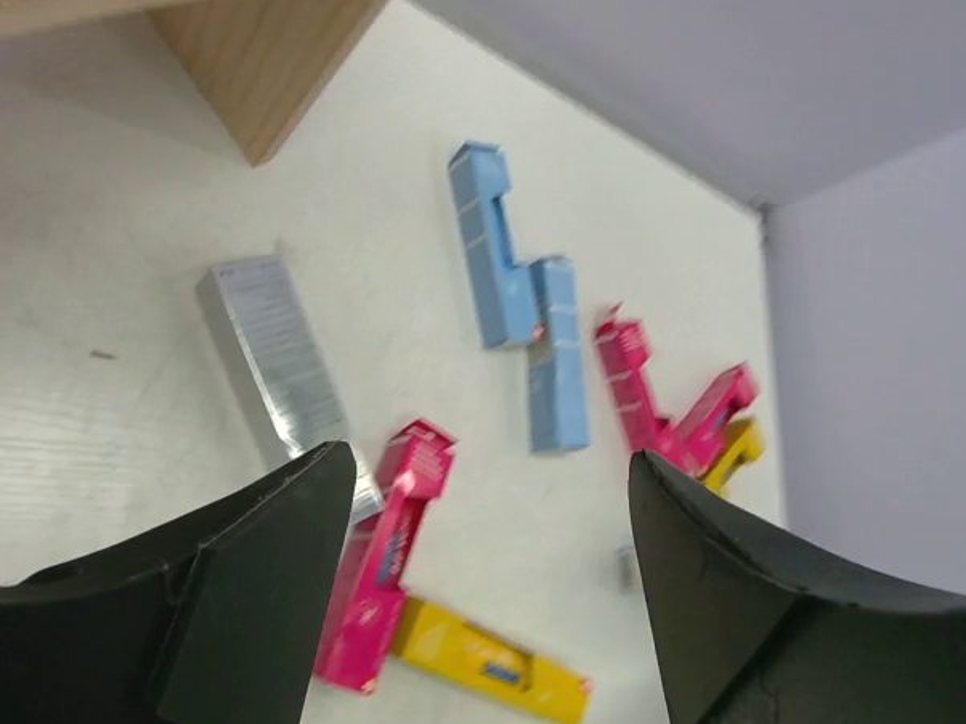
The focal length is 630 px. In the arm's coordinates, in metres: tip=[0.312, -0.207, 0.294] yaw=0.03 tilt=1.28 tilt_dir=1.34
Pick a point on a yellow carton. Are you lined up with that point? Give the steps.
Yellow carton: pixel (443, 644)
Going straight down, the gripper lands at: (188, 530)
Error right in the image ~ 0.154 m
Error up in the image ~ -0.065 m
Image right, in the arm's axes = (cos(yaw), sin(yaw)) = (cos(0.03), sin(0.03)) = (1.000, 0.030)
Image up, in the arm's axes = (-sin(yaw), cos(yaw)) = (-0.030, 1.000)
Move = error right * image right + error up * image up = 0.154 * (1.000, 0.030) + (-0.065) * (-0.030, 1.000) = (0.156, -0.060) m
New position = tip + move = (0.312, -0.207) + (0.156, -0.060) = (0.468, -0.267) m
Length of the move = sqrt(0.156**2 + (-0.060)**2) = 0.167 m
Lined up (within 0.02 m)? 0.167 >= 0.02, so no
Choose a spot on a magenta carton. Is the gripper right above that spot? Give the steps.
Magenta carton: pixel (365, 607)
Going straight down, the gripper lands at: (188, 530)
Error right in the image ~ 0.095 m
Error up in the image ~ -0.042 m
Image right, in the arm's axes = (cos(yaw), sin(yaw)) = (cos(0.03), sin(0.03)) = (1.000, 0.030)
Image up, in the arm's axes = (-sin(yaw), cos(yaw)) = (-0.030, 1.000)
Move = error right * image right + error up * image up = 0.095 * (1.000, 0.030) + (-0.042) * (-0.030, 1.000) = (0.096, -0.039) m
New position = tip + move = (0.312, -0.207) + (0.096, -0.039) = (0.408, -0.246) m
Length of the move = sqrt(0.096**2 + (-0.039)**2) = 0.104 m
Lined up (within 0.02 m)? 0.104 >= 0.02, so no
